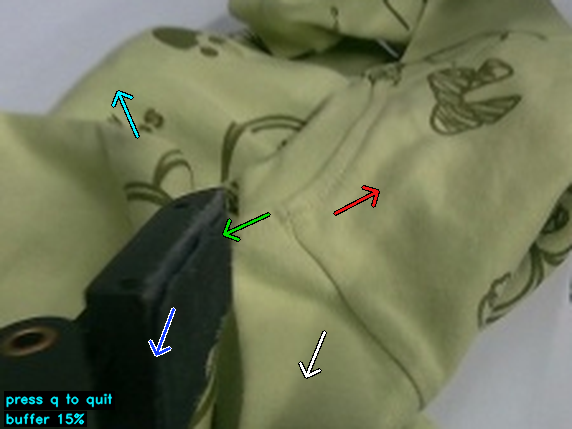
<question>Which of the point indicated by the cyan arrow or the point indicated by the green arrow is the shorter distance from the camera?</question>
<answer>The point indicated by the green arrow is nearer.</answer>
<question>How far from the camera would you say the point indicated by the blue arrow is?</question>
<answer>Its depth is about 0.069 m.</answer>
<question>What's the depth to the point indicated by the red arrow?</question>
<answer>The camera is 0.157 m from the point indicated by the red arrow.</answer>
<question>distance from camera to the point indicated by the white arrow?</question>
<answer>Maybe 0.132 m.</answer>
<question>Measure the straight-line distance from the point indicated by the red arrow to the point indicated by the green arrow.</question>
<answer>0.072 m or so.</answer>
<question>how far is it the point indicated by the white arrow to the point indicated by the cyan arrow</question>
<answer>Roughly 0.113 m in a straight line.</answer>
